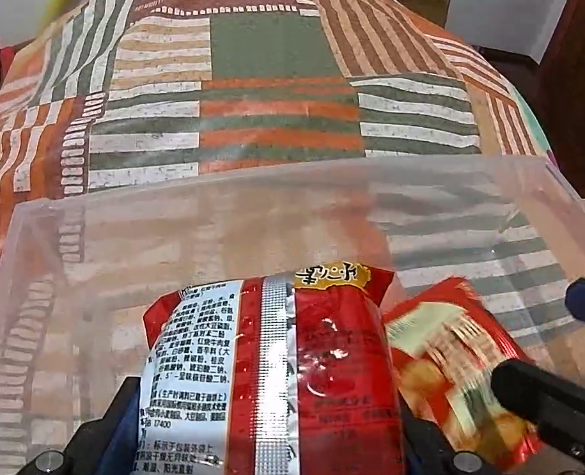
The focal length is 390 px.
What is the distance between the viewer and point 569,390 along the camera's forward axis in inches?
3.28

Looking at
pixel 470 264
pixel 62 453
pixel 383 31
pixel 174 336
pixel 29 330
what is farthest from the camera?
pixel 383 31

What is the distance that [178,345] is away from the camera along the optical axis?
0.101m

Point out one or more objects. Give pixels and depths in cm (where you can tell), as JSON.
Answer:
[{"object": "red noodle-style snack packet", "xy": [272, 445], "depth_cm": 7.7}, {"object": "clear plastic bin", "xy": [279, 171]}]

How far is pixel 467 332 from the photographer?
142 millimetres

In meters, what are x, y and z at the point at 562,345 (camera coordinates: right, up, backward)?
(0.161, -0.057, -0.185)

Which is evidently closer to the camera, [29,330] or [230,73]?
[29,330]

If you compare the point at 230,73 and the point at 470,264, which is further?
the point at 230,73

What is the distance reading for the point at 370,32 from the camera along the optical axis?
1.187ft

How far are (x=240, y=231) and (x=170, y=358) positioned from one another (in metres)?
0.131

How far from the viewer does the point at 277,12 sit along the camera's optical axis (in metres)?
0.352

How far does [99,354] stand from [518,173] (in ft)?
0.748

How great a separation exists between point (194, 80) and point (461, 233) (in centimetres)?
22.9

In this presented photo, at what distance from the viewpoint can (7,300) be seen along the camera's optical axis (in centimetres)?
9.9

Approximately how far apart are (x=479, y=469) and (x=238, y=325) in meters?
0.072

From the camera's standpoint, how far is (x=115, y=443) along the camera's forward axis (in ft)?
0.237

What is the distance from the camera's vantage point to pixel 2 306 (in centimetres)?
9.7

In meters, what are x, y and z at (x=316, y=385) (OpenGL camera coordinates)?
(0.006, -0.035, -0.090)
